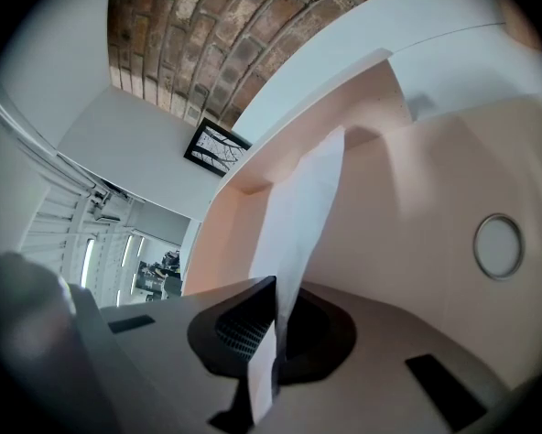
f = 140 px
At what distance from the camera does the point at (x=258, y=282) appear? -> 98 mm
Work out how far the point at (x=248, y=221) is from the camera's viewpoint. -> 168 mm
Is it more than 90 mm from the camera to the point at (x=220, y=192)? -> yes
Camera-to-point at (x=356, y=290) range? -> 64 mm
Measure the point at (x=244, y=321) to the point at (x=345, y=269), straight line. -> 67 mm
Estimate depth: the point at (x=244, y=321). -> 72 mm
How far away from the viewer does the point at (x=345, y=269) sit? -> 73 mm
